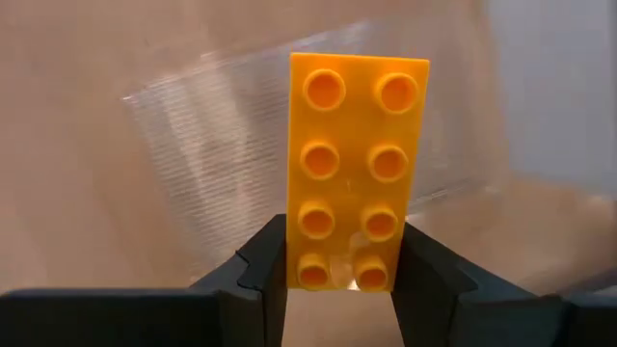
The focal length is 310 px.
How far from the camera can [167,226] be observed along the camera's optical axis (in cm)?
18.7

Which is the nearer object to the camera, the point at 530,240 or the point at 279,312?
the point at 279,312

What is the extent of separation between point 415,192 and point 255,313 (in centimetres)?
16.5

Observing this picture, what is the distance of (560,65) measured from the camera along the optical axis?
0.673 ft

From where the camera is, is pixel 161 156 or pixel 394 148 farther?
pixel 161 156

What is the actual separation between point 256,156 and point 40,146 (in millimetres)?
120

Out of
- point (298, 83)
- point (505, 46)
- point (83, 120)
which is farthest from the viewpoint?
point (505, 46)

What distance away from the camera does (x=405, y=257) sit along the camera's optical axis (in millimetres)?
81

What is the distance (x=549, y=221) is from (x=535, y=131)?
2.54 inches

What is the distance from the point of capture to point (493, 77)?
0.655 feet

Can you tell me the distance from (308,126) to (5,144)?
7.61 inches

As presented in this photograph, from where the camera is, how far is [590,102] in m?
0.211

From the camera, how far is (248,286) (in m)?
0.060

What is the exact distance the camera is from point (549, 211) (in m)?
0.216

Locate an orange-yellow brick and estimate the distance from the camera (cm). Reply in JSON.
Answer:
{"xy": [352, 169], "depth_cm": 7.7}

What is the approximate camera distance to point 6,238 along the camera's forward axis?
0.177m

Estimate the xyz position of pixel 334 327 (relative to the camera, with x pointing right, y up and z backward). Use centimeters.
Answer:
(1.5, -10.0, -20.6)

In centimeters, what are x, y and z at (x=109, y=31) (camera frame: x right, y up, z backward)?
(-11.0, 7.9, -16.9)
